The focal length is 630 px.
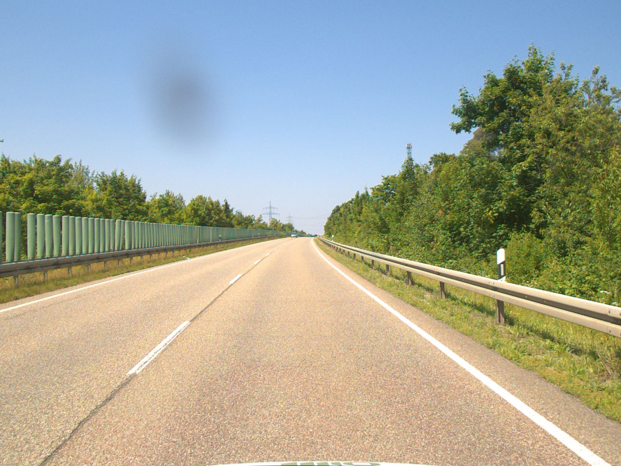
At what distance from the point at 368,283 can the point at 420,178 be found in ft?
82.6

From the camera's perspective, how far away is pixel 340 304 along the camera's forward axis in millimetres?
13248

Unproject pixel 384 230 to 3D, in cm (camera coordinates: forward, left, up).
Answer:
(4818, -567, 22)

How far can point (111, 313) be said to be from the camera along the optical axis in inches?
453

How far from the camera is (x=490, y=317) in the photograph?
444 inches

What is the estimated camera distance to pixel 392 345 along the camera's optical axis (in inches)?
338

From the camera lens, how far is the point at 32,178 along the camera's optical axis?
39.8m

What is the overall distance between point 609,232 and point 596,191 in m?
2.20

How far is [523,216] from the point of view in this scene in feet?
81.0

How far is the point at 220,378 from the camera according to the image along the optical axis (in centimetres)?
655

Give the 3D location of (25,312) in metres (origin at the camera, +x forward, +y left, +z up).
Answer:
(11.57, 5.31, -1.41)

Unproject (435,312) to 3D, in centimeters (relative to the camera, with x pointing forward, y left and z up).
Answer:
(1189, -236, -143)

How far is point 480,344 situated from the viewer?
864cm

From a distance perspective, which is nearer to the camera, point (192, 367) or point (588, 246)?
point (192, 367)

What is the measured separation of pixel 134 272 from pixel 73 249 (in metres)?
3.24

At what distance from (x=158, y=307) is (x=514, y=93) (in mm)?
17764

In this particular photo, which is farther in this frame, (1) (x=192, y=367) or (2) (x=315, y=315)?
(2) (x=315, y=315)

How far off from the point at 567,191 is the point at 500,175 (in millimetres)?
5165

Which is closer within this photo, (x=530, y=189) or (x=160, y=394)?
(x=160, y=394)

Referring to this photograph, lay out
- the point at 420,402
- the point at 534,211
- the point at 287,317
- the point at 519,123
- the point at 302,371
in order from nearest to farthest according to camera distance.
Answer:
1. the point at 420,402
2. the point at 302,371
3. the point at 287,317
4. the point at 519,123
5. the point at 534,211

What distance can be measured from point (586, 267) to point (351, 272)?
10.5m

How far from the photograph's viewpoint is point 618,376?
21.5 ft

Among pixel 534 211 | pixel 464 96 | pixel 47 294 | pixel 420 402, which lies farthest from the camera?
pixel 464 96
